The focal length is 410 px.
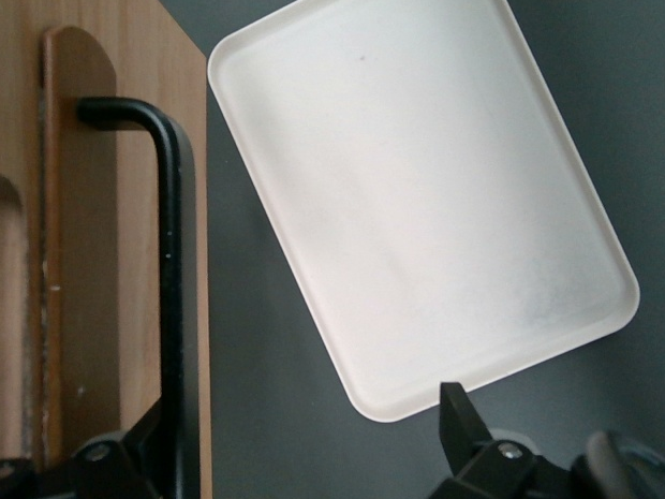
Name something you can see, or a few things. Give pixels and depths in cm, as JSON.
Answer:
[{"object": "long black bar handle", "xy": [172, 279], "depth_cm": 11.9}]

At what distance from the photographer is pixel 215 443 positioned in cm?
40.1

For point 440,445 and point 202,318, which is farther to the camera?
point 440,445

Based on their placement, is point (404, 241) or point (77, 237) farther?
point (404, 241)

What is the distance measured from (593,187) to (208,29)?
1.259ft

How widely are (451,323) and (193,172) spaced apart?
304 millimetres

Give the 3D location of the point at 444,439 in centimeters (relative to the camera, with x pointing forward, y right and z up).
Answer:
(13.1, 3.6, -6.1)

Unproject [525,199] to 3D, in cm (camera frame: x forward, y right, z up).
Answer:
(36.9, 17.4, 4.6)

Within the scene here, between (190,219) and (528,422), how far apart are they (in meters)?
0.371

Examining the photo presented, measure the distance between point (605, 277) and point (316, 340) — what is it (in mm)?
268

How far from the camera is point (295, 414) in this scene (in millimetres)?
393

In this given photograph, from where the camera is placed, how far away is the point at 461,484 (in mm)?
78

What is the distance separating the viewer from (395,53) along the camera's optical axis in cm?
37.6

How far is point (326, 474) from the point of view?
39.1cm

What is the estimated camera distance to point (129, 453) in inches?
4.16

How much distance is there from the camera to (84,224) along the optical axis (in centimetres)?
12.9

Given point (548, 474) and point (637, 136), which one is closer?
point (548, 474)

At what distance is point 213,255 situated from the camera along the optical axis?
396mm
